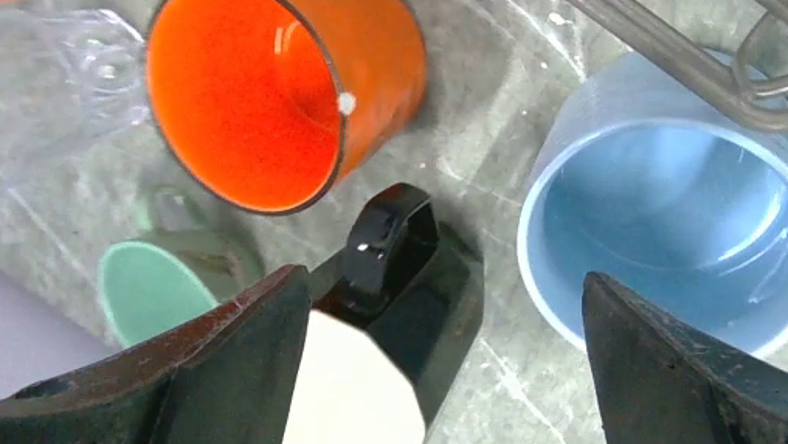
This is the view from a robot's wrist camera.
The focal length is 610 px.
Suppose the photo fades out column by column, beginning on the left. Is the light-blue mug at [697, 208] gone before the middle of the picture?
No.
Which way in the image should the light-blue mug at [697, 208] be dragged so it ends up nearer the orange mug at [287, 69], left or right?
Left.
